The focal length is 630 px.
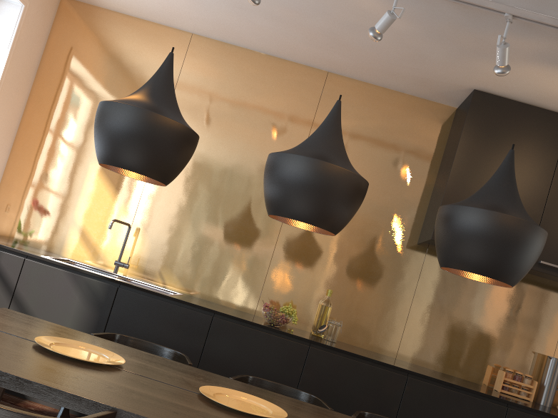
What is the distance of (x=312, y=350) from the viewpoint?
3.86m

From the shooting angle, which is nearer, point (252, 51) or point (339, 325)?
point (339, 325)

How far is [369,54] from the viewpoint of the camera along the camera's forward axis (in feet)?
14.0

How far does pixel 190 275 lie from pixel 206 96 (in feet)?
4.44

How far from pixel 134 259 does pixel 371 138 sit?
198cm

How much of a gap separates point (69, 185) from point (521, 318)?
11.4 feet

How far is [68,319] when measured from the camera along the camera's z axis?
3927 mm

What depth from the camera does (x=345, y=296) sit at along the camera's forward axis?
459cm

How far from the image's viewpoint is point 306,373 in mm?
3845

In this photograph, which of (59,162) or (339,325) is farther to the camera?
(59,162)

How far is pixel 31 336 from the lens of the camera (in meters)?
2.50

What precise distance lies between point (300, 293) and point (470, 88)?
1.84 meters

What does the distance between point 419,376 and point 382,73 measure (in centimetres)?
210

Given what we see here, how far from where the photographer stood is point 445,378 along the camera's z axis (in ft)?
13.3

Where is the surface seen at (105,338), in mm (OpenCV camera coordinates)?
(-881, 659, 3172)

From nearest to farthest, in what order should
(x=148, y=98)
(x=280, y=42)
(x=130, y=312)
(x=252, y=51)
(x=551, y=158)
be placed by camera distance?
(x=148, y=98) < (x=130, y=312) < (x=551, y=158) < (x=280, y=42) < (x=252, y=51)

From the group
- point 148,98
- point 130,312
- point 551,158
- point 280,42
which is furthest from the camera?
point 280,42

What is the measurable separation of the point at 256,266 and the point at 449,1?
2279mm

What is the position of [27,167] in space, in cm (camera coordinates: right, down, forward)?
(-190, -31, 478)

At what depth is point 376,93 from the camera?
4771 millimetres

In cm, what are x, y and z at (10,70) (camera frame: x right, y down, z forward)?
(-190, -98, 449)

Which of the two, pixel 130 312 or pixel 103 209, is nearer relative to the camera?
pixel 130 312

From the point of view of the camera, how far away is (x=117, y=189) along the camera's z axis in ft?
15.6
